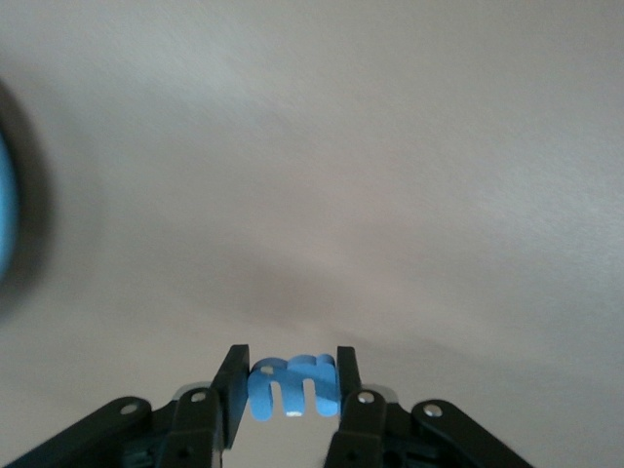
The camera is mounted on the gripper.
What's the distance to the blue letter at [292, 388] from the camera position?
15.0 cm
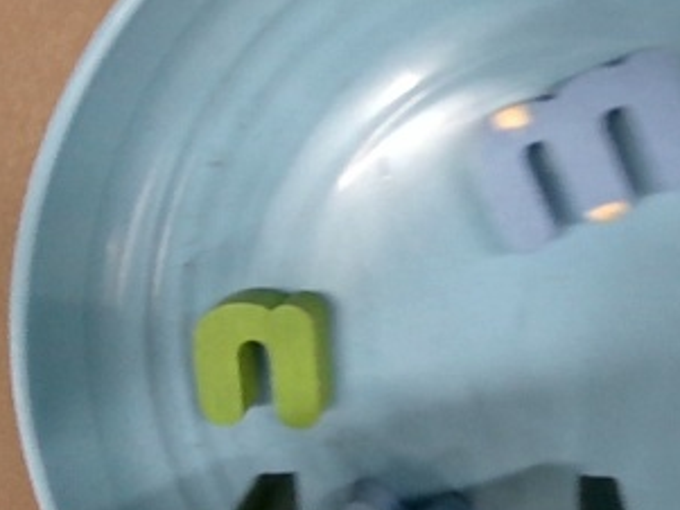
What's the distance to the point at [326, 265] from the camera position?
16.3 cm
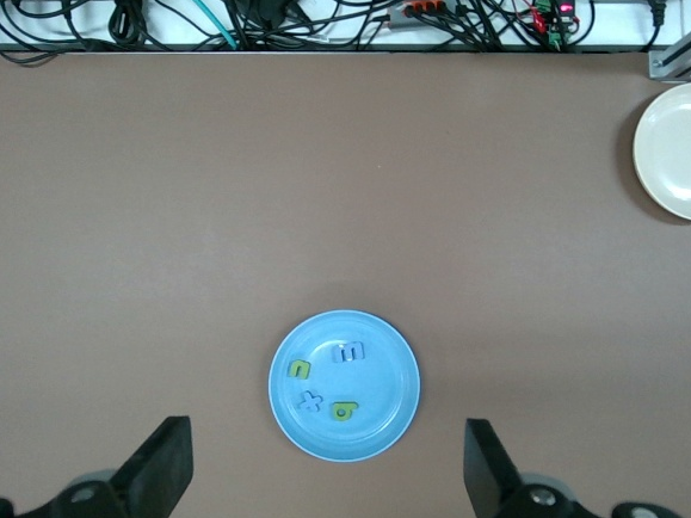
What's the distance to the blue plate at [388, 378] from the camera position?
62.8 cm
